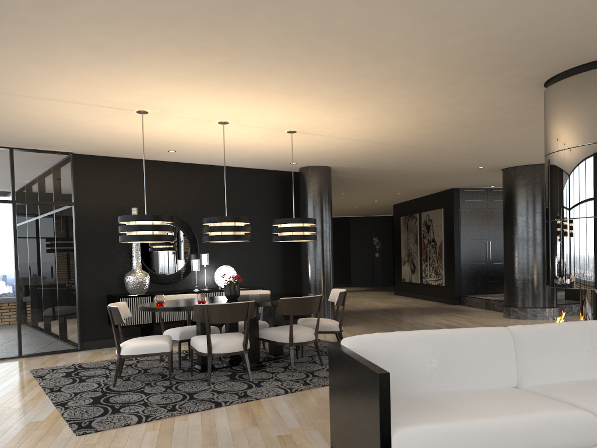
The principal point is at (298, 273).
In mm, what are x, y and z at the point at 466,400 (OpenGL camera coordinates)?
(814, -615, -2490)

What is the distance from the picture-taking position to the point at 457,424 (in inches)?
84.3

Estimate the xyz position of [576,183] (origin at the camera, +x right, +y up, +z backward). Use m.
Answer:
(2.32, 0.75, -4.29)

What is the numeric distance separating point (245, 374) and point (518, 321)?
18.7 feet

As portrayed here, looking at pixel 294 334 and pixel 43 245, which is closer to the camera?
pixel 294 334

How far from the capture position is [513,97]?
507 centimetres

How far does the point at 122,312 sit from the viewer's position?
5.33 m

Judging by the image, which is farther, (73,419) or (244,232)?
(244,232)

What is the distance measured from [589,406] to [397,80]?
10.4ft

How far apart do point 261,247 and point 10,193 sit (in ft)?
12.4

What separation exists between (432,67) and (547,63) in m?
0.93

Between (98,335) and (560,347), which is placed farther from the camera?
(98,335)

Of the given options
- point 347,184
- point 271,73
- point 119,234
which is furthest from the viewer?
point 347,184

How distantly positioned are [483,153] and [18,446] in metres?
7.16

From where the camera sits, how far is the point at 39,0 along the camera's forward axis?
9.72 ft

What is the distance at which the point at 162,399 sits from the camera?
446 cm

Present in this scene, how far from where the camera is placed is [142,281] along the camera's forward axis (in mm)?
7106

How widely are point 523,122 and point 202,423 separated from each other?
4.96 m

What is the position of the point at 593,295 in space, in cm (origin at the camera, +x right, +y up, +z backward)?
(251, -19, -437)

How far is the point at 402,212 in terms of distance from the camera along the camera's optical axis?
48.9ft

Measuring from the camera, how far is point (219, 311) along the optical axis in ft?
16.0

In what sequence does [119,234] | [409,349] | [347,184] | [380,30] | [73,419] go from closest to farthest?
[409,349] → [380,30] → [73,419] → [119,234] → [347,184]

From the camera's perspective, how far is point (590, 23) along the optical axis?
3456mm
